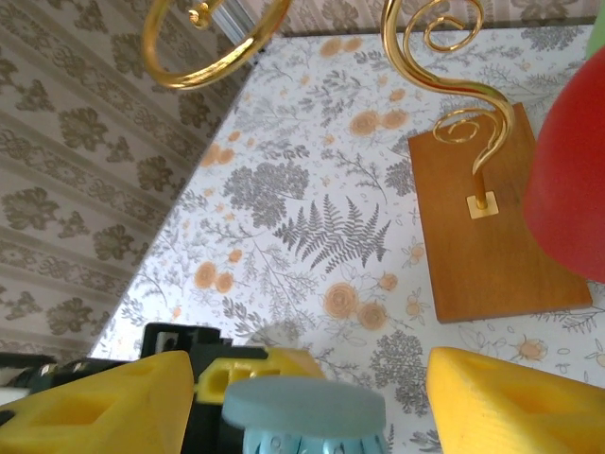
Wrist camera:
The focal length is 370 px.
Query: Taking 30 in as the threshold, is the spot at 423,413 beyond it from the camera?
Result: No
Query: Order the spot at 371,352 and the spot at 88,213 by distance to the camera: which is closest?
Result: The spot at 371,352
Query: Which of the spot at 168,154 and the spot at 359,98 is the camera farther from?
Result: The spot at 168,154
